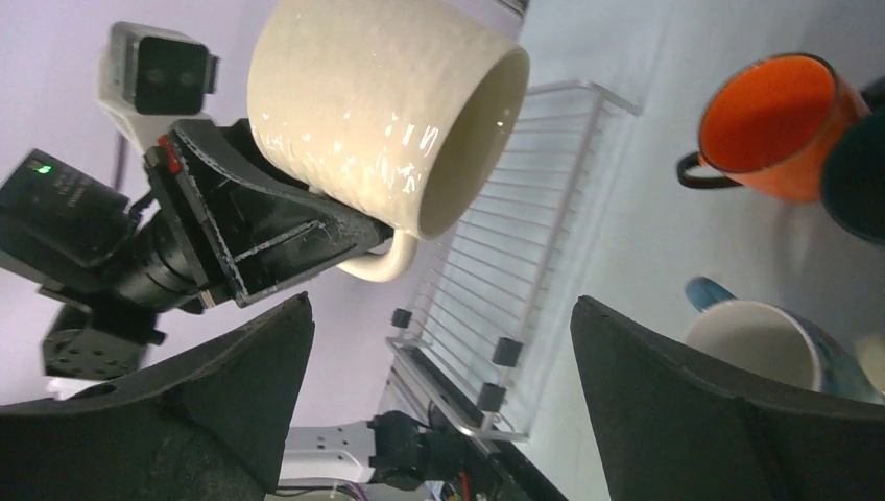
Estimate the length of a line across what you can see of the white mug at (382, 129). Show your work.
Real size: about 10.9 cm
Edges: (253, 55), (481, 186)
Size in pixels = sqrt((481 - 253)^2 + (186 - 55)^2) = 263 px
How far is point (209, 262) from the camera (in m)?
0.23
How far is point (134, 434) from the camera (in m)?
0.06
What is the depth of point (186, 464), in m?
0.07
